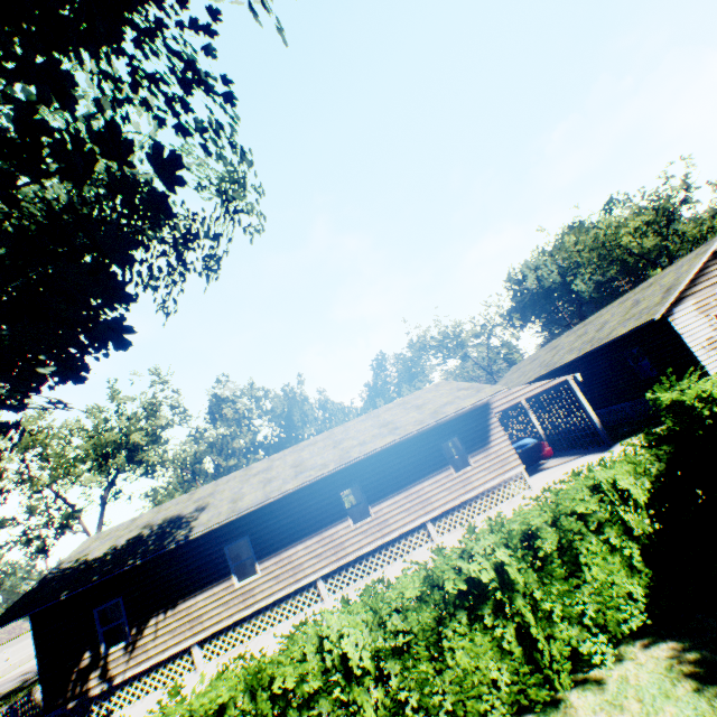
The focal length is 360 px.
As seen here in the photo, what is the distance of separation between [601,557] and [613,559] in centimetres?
24

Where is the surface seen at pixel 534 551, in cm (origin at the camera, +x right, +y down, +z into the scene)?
(281, 308, 571)

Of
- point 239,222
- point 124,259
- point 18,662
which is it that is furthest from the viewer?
point 18,662

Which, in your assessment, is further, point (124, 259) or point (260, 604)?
point (260, 604)

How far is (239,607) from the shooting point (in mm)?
13852

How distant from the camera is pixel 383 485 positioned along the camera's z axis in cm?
1567

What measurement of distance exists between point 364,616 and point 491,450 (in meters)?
12.6

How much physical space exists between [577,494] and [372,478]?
1054 cm

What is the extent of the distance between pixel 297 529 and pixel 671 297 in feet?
63.3

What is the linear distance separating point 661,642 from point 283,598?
12.7 meters

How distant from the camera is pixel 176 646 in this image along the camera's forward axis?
43.7ft

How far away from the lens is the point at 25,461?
2412 cm

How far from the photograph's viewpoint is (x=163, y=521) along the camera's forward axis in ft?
53.7

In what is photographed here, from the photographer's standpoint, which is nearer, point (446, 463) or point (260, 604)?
point (260, 604)

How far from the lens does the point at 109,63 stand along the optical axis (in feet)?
18.5

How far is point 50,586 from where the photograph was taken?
13.8m

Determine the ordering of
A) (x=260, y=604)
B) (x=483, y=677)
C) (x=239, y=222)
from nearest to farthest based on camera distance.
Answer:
(x=483, y=677)
(x=239, y=222)
(x=260, y=604)

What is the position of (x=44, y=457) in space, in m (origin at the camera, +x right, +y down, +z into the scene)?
(-22.00, 6.94, 25.09)

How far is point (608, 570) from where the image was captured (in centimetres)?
555

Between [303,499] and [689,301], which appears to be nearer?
[303,499]

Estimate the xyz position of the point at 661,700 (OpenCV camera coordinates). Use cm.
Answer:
(375, 423, 443)

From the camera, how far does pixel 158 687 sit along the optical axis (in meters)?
13.6

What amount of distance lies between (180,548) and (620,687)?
14619 millimetres
